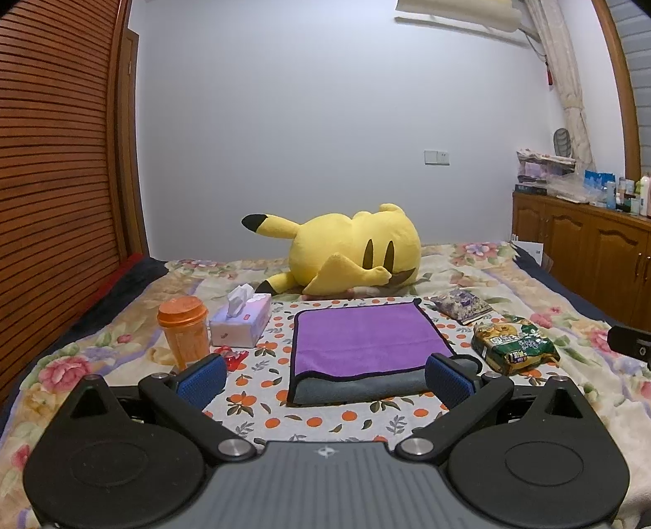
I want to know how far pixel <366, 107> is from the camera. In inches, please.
69.1 inches
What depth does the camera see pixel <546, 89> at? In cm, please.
162.2 centimeters
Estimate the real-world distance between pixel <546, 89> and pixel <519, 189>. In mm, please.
911 millimeters
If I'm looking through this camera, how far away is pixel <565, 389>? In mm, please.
71 millimeters
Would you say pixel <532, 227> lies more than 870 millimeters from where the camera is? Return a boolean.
true
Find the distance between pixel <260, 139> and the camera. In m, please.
1.799 meters
